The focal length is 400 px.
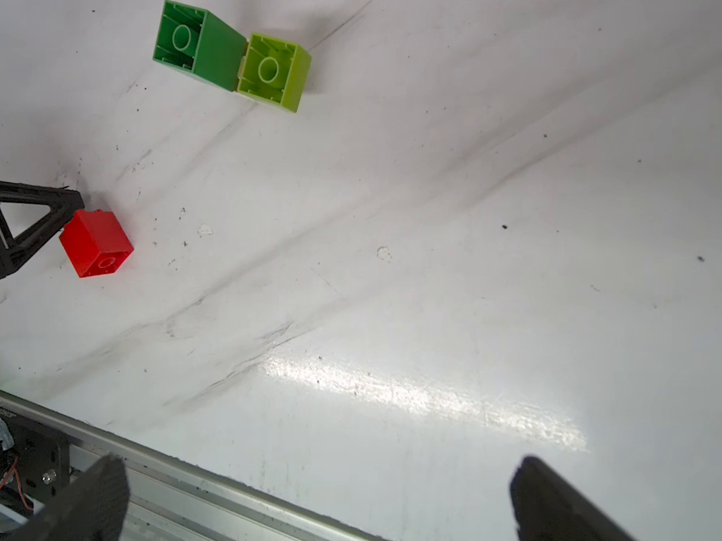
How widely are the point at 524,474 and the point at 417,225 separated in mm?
161

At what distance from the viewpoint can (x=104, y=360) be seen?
1.097ft

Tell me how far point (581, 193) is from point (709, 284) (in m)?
0.068

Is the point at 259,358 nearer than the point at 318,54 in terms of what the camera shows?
No

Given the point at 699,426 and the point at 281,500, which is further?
the point at 281,500

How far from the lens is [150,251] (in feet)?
1.005

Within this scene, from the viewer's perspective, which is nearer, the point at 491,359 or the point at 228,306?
the point at 491,359

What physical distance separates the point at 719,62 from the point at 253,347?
29.4 cm

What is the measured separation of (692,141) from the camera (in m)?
0.204

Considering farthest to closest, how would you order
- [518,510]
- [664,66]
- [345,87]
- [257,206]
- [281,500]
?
[281,500], [257,206], [345,87], [664,66], [518,510]

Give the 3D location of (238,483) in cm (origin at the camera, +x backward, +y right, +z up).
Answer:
(-30.6, -9.7, -15.4)

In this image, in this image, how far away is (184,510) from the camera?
1.058 ft

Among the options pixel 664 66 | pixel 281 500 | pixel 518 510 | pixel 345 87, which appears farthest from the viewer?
pixel 281 500

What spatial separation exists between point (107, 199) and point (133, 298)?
0.082 metres

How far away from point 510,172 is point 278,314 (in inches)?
6.62

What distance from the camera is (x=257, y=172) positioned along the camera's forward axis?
0.271m

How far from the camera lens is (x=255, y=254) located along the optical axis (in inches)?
10.95

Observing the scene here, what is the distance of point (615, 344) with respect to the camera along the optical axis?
22.2 cm

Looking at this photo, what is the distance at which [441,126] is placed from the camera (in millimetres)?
234

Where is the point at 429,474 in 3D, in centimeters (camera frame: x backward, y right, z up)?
(-25.8, 4.1, -11.8)

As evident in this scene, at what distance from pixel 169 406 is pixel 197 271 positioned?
0.111 meters

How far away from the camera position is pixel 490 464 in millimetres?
247

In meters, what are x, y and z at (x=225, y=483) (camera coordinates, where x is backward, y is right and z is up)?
(-0.309, -0.108, -0.156)
